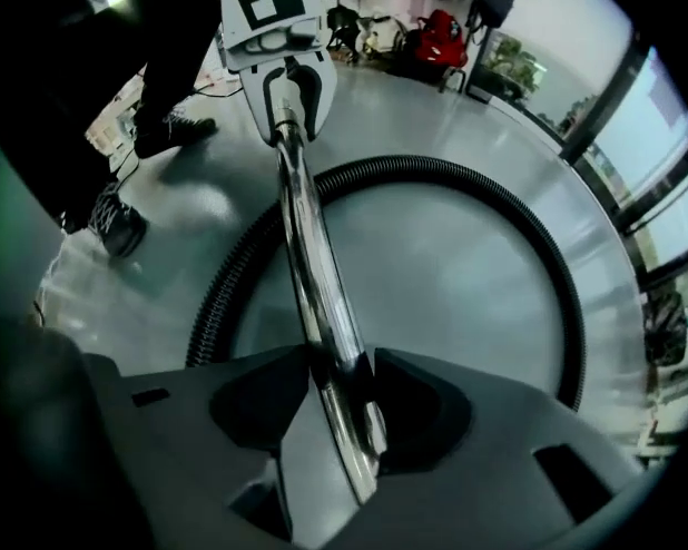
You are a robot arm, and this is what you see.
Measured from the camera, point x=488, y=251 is 20 cm away.
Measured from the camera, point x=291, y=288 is 17 cm away.
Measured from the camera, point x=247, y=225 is 19 cm away.
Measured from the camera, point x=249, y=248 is 16 cm away.
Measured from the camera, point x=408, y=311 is 17 cm away.
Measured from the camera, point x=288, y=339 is 15 cm away.
